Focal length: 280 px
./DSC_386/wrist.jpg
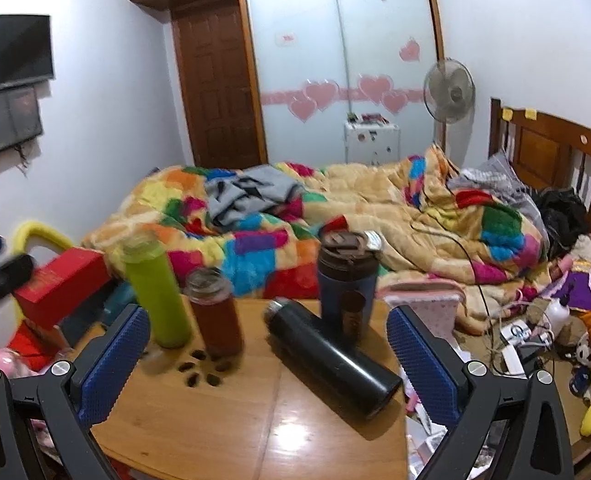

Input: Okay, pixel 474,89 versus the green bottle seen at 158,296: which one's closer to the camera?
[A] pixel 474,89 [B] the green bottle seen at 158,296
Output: B
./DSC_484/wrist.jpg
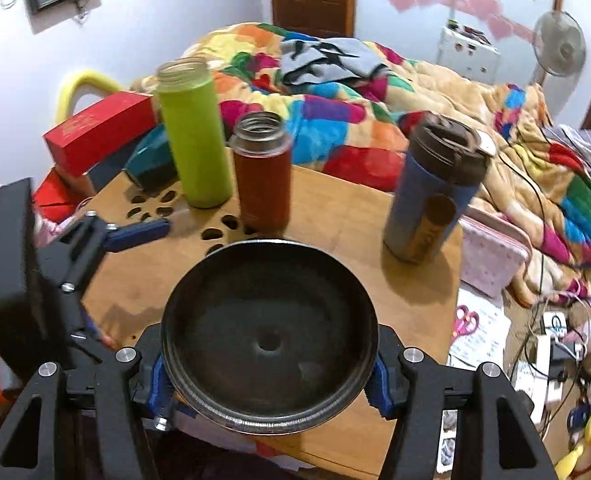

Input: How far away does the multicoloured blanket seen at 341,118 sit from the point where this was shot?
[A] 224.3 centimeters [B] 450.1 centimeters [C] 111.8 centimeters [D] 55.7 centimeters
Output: D
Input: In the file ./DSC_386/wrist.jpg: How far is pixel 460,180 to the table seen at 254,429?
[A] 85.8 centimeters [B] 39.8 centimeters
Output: A
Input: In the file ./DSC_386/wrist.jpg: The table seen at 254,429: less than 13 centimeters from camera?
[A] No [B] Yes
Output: A
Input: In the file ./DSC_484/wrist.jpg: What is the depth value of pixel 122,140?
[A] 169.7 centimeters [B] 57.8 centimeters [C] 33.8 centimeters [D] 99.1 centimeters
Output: B
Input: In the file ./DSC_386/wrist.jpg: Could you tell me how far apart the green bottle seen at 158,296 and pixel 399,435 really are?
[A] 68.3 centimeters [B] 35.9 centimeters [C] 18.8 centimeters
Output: B
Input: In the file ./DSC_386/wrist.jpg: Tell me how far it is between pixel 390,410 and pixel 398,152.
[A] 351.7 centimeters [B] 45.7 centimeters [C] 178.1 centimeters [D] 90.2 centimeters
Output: C
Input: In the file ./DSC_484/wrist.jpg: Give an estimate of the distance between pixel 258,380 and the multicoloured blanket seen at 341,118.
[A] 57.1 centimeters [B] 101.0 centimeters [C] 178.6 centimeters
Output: A
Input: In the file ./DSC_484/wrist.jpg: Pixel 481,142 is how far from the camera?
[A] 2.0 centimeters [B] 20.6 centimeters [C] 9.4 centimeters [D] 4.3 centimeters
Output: B
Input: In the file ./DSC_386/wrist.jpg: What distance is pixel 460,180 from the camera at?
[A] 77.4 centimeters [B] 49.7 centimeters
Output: A
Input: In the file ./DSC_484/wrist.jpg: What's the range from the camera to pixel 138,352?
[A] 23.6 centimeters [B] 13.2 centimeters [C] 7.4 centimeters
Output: C
